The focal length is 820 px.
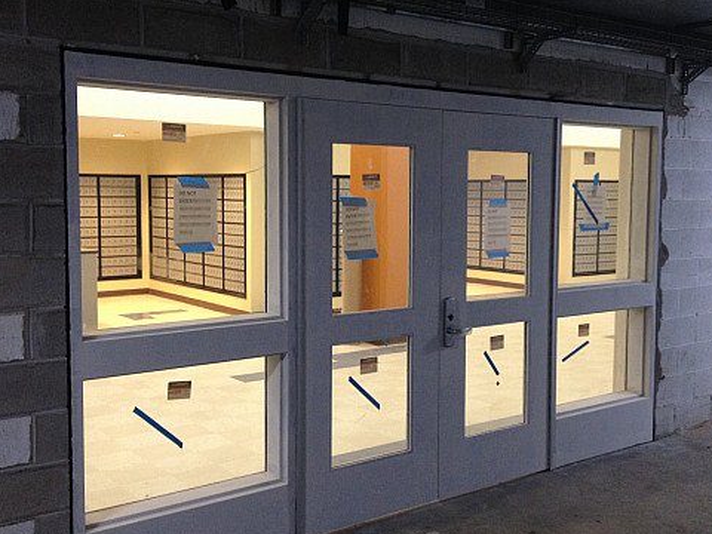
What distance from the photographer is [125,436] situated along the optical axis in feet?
11.6

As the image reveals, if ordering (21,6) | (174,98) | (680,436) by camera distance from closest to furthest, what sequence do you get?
(21,6)
(174,98)
(680,436)

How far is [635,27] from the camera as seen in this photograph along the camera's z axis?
4653 millimetres

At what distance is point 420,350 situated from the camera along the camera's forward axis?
163 inches

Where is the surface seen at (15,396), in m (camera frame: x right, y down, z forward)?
(-1.23, 0.47, 3.02)

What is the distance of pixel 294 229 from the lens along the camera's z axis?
146 inches

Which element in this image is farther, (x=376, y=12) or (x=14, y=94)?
(x=376, y=12)

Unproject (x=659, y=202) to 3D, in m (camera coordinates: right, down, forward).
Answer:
(1.93, -0.41, 5.17)

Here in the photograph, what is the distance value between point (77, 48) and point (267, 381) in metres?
1.64

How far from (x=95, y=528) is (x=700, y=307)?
4147 millimetres

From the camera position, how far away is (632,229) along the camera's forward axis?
17.2 feet

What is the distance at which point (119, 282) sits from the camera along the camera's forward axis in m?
3.52

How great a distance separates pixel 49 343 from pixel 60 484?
539 mm

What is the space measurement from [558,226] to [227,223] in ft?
6.68

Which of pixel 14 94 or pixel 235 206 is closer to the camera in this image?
pixel 14 94

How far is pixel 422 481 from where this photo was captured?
4.20 m

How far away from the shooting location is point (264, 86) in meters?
3.53

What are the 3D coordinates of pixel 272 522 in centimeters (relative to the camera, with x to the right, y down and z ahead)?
(-37, 115, 370)

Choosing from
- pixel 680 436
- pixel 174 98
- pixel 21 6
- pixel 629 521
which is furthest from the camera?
pixel 680 436

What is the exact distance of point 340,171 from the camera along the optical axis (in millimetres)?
3820

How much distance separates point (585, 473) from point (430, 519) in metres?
1.17

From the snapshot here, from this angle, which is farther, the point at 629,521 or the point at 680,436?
the point at 680,436

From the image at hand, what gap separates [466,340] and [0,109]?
2.53 metres
